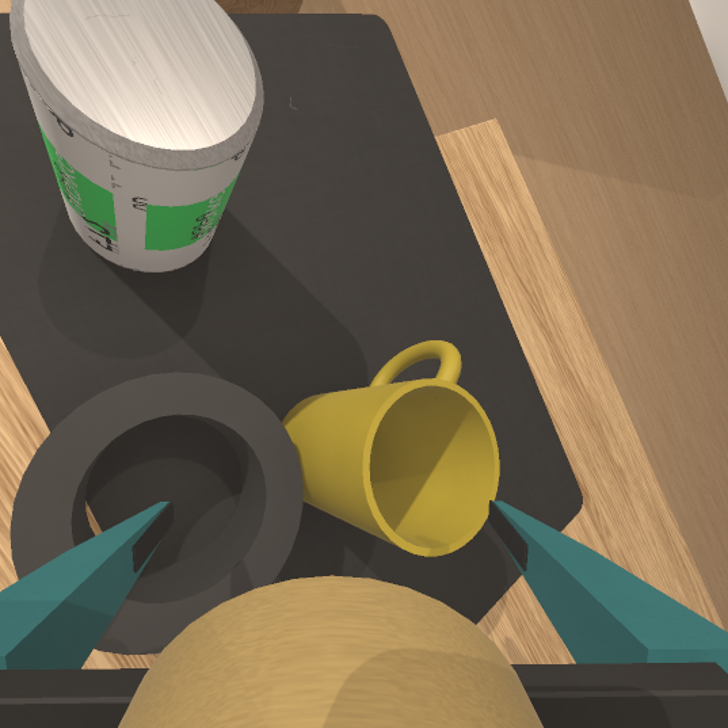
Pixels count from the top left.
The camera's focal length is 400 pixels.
Relative to my gripper, is the can on the left or the right? Use a full sentence.

The can is positioned to the gripper's left.

Is the mug less than 20 cm from where the fingers end?

yes

lateral offset of the spot at [506, 213] from the gripper fingers? Use a full sentence.

Seen from the wrist camera, the spot at [506, 213] is offset from the fingertips by 16 cm right.

What's the approach-axis offset to the spot at [343, 574] from the fingertips? Use a full sentence.

Along the tool axis, the spot at [343, 574] sits beyond the tool tip by 10 cm.

how much sideways and how much vertical for the gripper to target the roll of tape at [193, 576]
Use a full sentence.

Lining up the fingers on the roll of tape means moving them 6 cm left and 5 cm down.

sideways move needed to align with the spot at [53, 486]? Use a full sentence.

The TCP must translate sideways to align with the spot at [53, 486], by 10 cm left.

Teleop check — nudging the hand 9 cm forward, would it still be short of the roll of tape?

no

